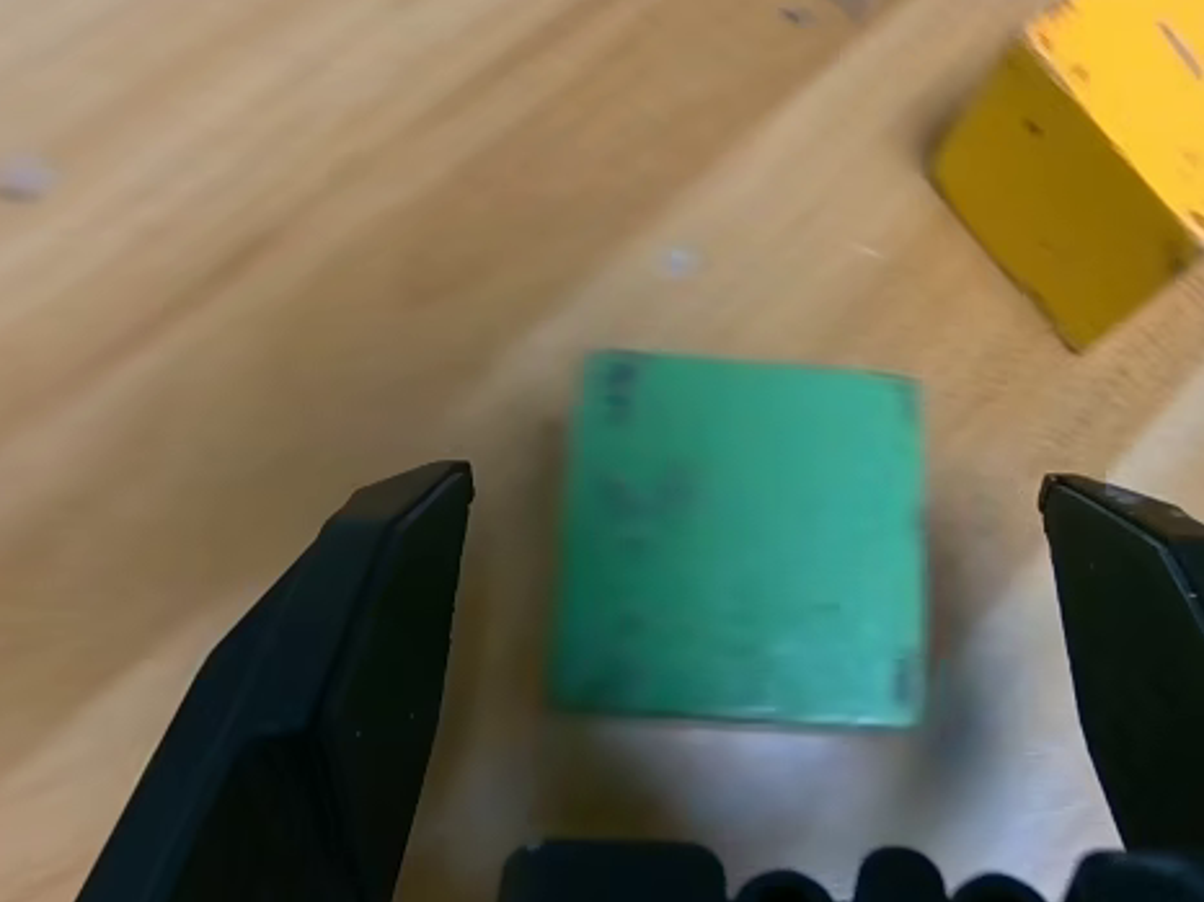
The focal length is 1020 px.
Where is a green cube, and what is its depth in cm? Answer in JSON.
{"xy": [740, 544], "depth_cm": 10.7}
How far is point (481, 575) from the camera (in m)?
0.145
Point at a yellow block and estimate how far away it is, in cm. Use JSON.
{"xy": [1171, 102], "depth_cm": 13.4}
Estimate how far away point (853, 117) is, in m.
0.173
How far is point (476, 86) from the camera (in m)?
0.167
